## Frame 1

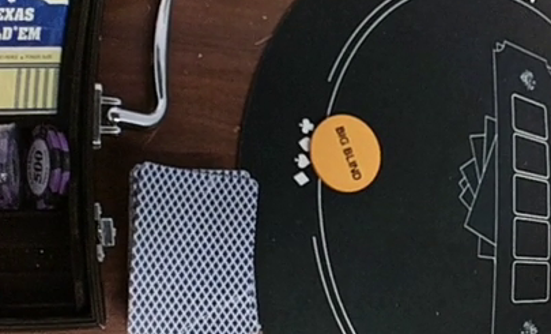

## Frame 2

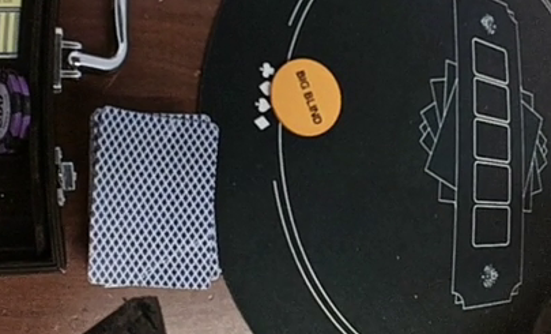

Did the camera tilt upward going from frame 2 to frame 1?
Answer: Yes
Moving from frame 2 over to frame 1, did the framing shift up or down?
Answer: Up
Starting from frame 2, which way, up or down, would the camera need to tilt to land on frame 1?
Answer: Up
